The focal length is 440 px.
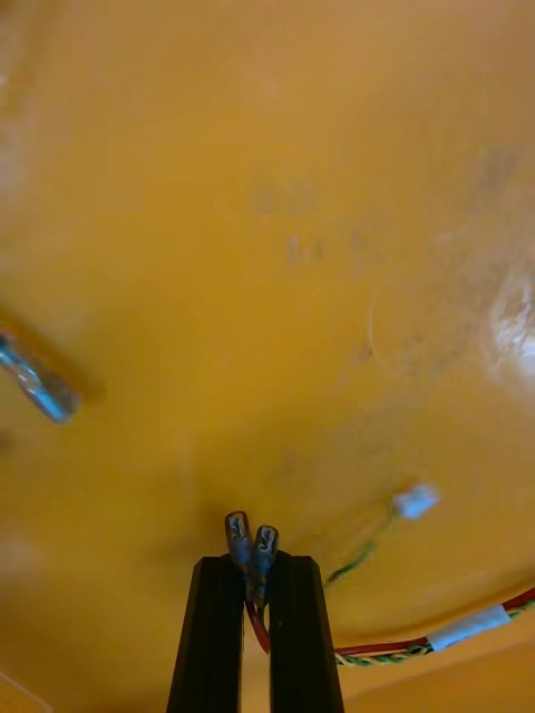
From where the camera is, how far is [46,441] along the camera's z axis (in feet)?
0.304

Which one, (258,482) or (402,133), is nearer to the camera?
(402,133)

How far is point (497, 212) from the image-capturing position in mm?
79

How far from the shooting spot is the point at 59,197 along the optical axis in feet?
0.234

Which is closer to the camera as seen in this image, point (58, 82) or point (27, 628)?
point (58, 82)

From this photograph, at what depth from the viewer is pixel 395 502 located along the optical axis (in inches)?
4.36

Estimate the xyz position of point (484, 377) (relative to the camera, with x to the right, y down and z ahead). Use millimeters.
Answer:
(49, 5, 95)

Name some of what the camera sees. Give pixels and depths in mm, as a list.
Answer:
- white connector [414, 500]: 111 mm

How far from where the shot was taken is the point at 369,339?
0.088 metres

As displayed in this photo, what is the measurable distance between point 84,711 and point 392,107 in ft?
0.627

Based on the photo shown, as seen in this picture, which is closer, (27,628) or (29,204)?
(29,204)

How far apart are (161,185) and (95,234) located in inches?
0.55

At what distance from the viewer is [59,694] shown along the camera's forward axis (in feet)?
0.452

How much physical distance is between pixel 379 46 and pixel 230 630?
103 mm

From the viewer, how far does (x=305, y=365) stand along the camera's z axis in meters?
0.090

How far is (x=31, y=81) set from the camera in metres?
0.063

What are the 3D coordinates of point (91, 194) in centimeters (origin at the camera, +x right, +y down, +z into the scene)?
(-2.7, -2.6, 7.1)

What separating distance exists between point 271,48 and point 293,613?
99 mm
